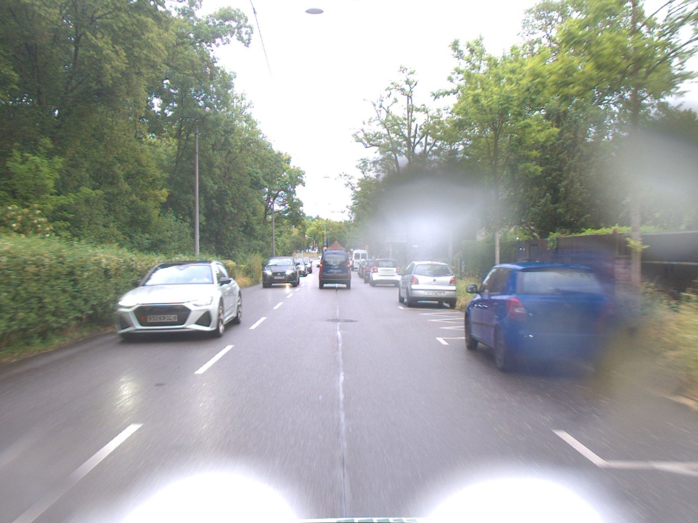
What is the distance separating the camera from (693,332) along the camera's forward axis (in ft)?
29.0

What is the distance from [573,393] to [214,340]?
671 cm

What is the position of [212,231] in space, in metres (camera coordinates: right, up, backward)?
(-12.17, 2.56, -62.92)

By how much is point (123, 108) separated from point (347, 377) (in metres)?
28.2

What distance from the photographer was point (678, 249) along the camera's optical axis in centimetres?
1807

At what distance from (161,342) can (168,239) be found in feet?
109

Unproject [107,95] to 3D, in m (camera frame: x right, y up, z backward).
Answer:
(-10.44, 6.86, -30.58)

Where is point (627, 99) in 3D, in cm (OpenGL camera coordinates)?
(472, 263, -1190)

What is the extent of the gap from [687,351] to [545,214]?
21.7m

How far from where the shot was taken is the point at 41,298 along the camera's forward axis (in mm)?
11835

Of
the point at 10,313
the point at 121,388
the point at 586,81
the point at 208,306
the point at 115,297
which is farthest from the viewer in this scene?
the point at 115,297

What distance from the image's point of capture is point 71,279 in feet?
43.4

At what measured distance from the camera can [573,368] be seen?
32.0ft

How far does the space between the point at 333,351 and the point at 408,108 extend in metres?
38.8

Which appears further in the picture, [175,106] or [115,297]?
[175,106]

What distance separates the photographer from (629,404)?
7638mm

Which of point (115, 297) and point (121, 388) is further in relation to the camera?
point (115, 297)

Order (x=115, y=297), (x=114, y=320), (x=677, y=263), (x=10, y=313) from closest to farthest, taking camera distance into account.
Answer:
1. (x=10, y=313)
2. (x=115, y=297)
3. (x=114, y=320)
4. (x=677, y=263)

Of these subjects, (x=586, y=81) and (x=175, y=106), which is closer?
(x=586, y=81)

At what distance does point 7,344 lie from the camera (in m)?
11.4

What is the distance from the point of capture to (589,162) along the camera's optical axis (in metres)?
30.2

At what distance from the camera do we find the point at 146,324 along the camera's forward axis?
13.7 m

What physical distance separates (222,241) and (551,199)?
43065 millimetres
